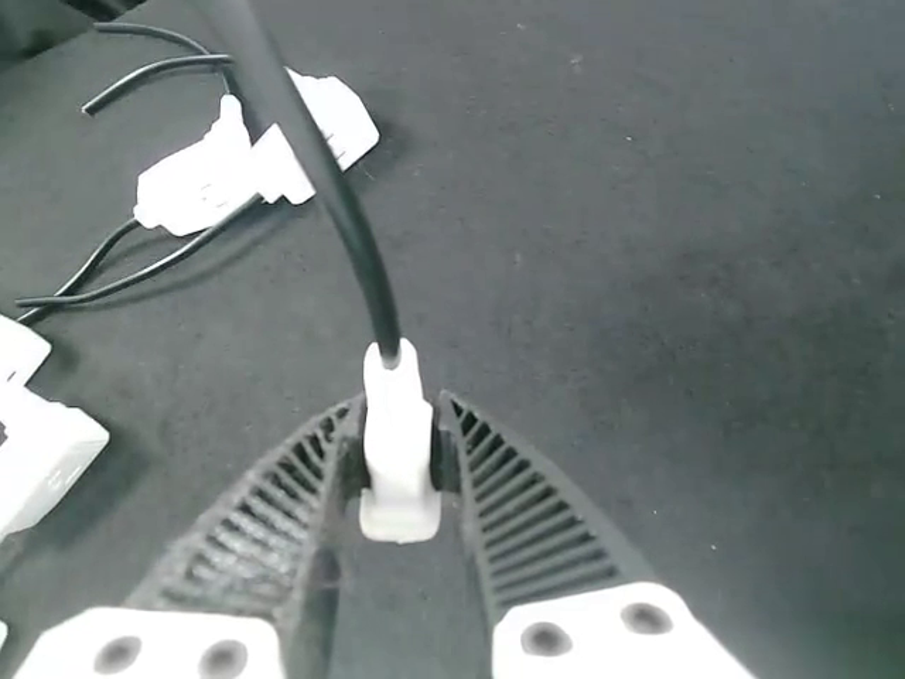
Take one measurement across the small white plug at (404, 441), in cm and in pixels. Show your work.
Actual size ≈ 1.3 cm
Edge pixels: (364, 441), (430, 441)
Apparent size = 430 − 364 = 66 px
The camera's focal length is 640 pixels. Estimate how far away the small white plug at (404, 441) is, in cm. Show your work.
Distance from the camera = focal length × actual size / apparent size = 640 × 1.3 / 66 = 12.6 cm
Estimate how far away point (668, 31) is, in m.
0.262
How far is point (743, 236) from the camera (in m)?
0.225
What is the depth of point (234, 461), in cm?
24.4
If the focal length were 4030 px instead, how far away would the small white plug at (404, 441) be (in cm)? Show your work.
Distance from the camera = focal length × actual size / apparent size = 4030 × 1.3 / 66 = 79.4 cm
